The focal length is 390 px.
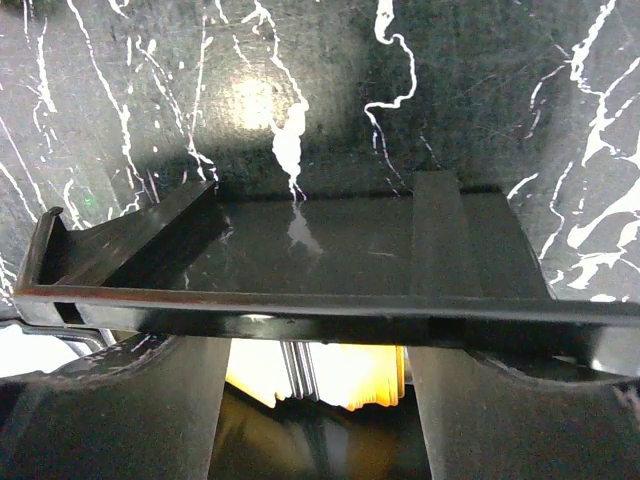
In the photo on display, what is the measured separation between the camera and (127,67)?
142 millimetres

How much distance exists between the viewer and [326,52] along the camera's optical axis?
0.126 metres

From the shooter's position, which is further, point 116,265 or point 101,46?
point 101,46

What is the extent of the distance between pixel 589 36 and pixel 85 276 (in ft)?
0.519

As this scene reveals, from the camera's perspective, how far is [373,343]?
8.8 centimetres

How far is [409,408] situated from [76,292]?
158mm

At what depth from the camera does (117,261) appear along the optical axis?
0.113 meters

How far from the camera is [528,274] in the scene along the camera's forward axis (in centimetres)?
9.9

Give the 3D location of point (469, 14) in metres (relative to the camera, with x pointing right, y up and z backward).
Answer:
(0.043, 0.067, -0.113)

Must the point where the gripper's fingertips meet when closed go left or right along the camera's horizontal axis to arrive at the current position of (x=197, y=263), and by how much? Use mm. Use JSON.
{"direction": "left", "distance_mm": 38}

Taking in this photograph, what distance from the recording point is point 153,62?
0.139m

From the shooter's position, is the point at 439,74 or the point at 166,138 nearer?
the point at 439,74

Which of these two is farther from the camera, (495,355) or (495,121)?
(495,121)

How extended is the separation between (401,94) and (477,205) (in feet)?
0.148

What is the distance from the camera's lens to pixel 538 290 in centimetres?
9.4

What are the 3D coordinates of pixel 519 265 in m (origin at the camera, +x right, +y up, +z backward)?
(0.052, -0.006, -0.103)

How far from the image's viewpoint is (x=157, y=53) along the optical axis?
0.137m

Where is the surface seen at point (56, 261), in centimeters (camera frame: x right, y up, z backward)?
(-8.6, -0.6, -12.4)

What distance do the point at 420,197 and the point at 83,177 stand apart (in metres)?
0.145

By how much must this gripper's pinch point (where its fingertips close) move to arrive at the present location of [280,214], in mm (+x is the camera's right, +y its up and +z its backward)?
(-15, 31, 2)

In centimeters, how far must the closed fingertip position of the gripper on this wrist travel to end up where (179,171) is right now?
7.6

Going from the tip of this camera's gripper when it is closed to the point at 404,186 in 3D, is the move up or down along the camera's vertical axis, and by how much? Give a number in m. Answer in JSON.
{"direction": "up", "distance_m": 0.041}

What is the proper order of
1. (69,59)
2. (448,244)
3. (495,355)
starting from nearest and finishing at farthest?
(495,355), (448,244), (69,59)

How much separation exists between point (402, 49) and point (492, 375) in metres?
0.099

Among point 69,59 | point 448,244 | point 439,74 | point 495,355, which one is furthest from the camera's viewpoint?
point 69,59

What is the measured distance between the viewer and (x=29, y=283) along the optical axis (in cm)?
10.8
